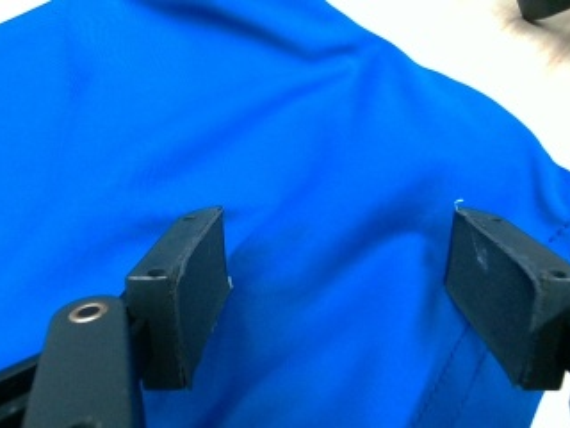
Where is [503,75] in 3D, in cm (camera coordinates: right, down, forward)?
(9.0, -5.7, 15.5)

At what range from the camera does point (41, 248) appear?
107 mm

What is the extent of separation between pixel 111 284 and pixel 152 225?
0.064 feet

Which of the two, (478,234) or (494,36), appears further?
(494,36)

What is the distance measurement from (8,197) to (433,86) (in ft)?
0.487

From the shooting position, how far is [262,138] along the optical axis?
13.2 centimetres

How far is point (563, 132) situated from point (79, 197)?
0.169m

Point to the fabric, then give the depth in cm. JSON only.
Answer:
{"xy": [278, 134], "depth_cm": 13.2}

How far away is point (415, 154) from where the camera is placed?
4.79 inches

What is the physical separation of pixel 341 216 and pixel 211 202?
0.039 metres

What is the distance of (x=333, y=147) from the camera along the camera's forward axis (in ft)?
0.421

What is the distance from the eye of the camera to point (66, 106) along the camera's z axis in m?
0.142

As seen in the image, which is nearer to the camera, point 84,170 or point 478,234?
point 478,234

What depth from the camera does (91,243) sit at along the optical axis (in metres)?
0.109

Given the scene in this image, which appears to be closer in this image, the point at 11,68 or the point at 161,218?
the point at 161,218

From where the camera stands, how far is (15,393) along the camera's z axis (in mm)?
63

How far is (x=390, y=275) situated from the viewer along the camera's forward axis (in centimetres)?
10.0

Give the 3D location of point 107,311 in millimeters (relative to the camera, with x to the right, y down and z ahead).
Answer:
(-29, 16, 65)
